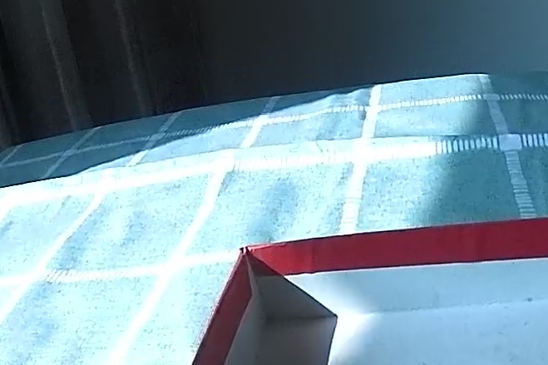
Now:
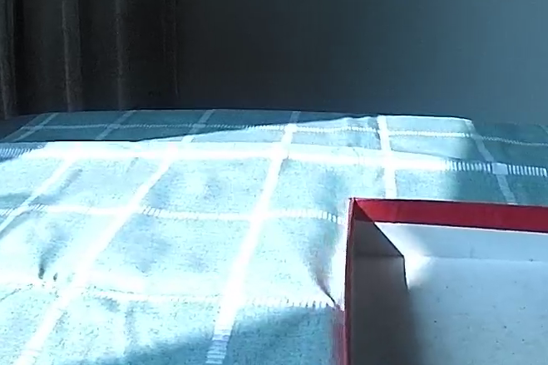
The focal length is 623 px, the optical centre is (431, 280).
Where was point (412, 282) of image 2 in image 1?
[337, 364]
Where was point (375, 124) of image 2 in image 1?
[366, 98]
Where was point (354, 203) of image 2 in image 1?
[248, 253]
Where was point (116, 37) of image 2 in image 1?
[121, 36]
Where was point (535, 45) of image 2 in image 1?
out of view
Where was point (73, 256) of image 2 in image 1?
out of view
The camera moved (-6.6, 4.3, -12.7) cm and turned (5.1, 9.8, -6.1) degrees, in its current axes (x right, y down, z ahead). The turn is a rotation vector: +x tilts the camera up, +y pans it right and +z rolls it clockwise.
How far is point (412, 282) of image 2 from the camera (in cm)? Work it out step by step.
In image 1: (337, 364)
Lens distortion: small
With the camera's turn undone = (337, 364) rotated by (-5.1, -9.8, 6.1) degrees = (210, 409)
Shift in x = 210 - 412 = -202 px
Pixels from centre = 210 - 431 = -221 px
Depth = (focal length · move right - pixels from centre · move ahead) / shift = (623 · (-6.6) - (-221) · (-12.7)) / (-202) = (-4111.8 - 2806.7) / (-202) = -6918.5 / (-202) = 34.2 cm
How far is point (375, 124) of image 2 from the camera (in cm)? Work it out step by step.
In image 1: (366, 98)
Lens distortion: too large to triangulate
Depth ≈ 60.7 cm
